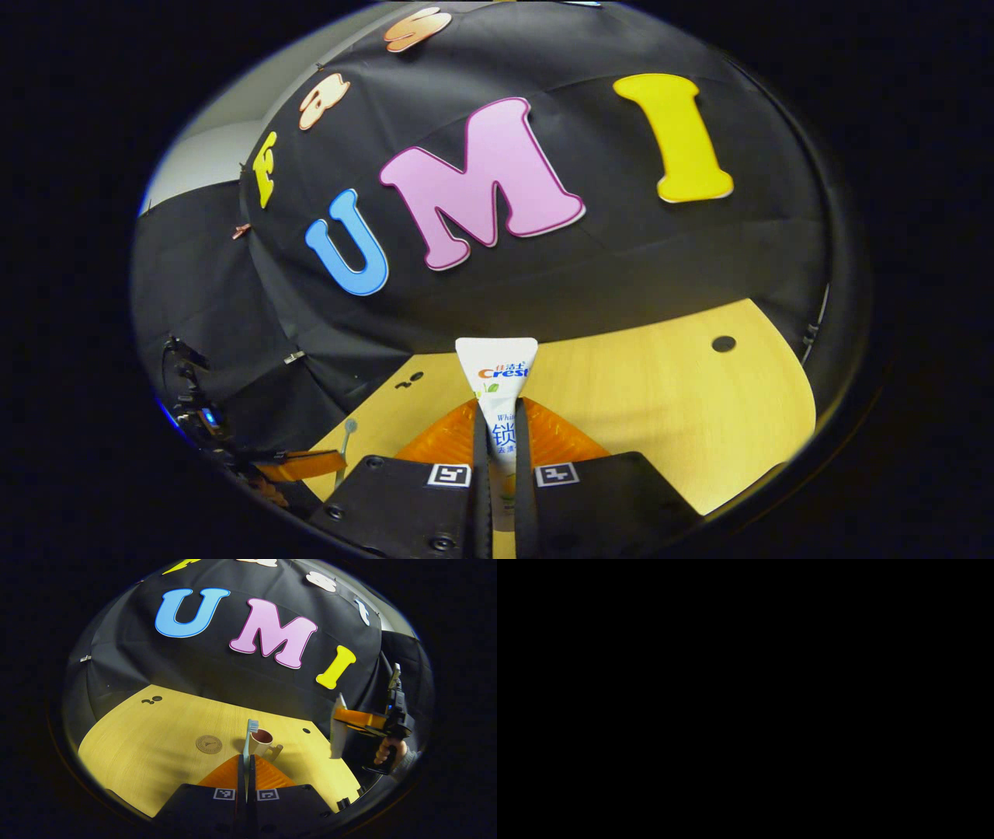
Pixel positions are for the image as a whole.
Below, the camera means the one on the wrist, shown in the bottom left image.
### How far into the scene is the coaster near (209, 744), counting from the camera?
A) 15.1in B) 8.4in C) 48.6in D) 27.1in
A

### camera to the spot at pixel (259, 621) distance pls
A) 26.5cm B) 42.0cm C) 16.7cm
B

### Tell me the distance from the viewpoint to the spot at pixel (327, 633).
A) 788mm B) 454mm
B

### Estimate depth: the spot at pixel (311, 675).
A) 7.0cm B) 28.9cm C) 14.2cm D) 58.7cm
D

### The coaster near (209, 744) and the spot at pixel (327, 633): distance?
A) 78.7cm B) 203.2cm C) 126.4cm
A

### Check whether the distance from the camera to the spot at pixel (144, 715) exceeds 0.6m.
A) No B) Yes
A

